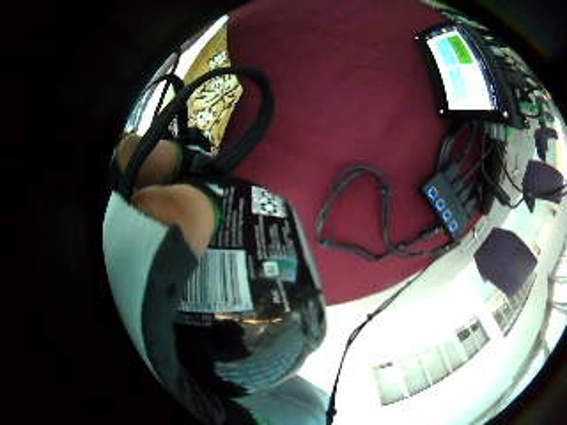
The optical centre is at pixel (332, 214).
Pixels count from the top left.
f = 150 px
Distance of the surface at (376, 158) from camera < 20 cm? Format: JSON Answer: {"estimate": true}
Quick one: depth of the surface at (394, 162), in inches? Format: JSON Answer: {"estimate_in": 6.0}
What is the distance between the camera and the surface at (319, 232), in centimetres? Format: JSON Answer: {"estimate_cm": 18.0}
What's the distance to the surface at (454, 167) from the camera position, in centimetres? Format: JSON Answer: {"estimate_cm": 13.9}
